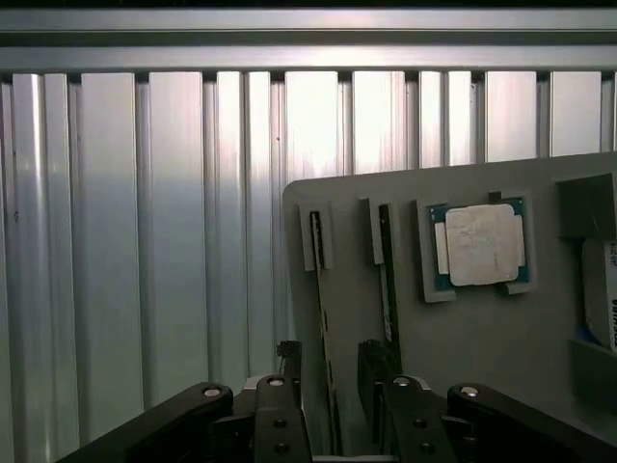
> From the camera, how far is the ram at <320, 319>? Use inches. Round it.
9 in, roughly.
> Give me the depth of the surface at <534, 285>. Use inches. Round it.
It's 8 in away.
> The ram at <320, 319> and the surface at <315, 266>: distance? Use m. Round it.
Roughly 0.04 m in a straight line.
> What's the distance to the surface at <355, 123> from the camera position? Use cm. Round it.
It's roughly 23 cm from the lens.
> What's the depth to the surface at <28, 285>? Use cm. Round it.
That's 23 cm.
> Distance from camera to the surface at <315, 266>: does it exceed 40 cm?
No.
